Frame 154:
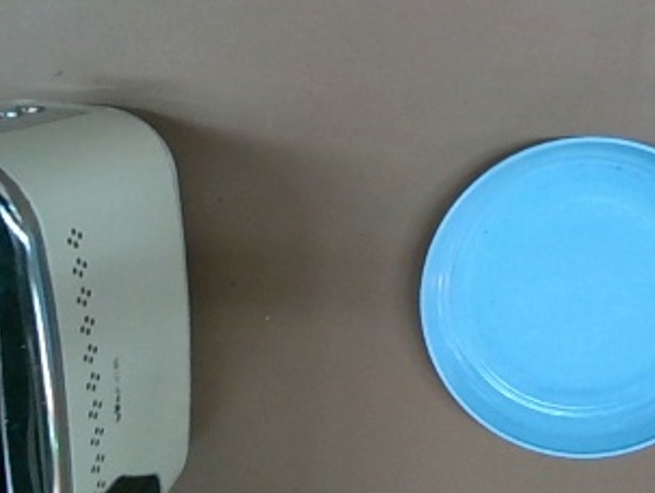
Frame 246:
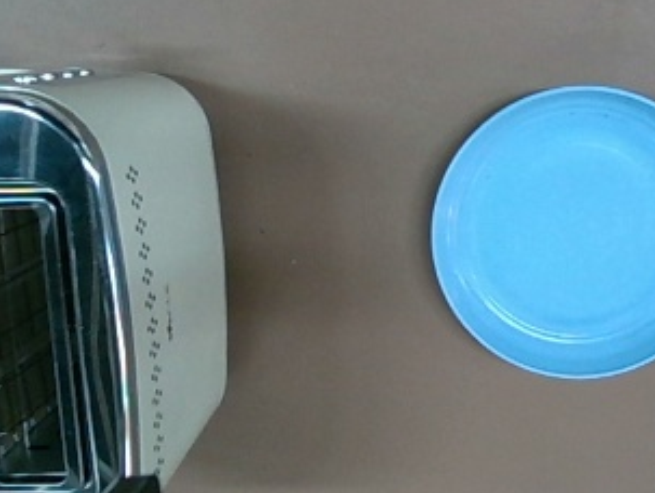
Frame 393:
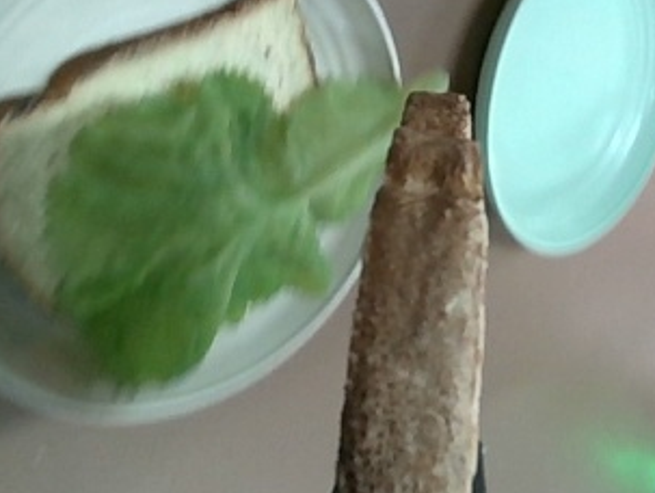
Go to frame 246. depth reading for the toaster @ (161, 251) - 46.6 cm
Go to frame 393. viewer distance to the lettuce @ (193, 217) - 32.2 cm
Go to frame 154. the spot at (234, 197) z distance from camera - 52.2 cm
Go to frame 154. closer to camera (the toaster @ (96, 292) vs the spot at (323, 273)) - the toaster @ (96, 292)
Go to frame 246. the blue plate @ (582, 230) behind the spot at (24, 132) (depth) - 14.6 cm
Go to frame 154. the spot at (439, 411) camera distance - 53.8 cm
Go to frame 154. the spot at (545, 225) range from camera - 48.9 cm
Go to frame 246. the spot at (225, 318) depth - 57.9 cm
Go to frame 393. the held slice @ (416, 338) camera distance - 12.3 cm
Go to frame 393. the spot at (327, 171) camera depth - 34.6 cm
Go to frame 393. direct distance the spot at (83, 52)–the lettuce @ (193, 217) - 6.9 cm
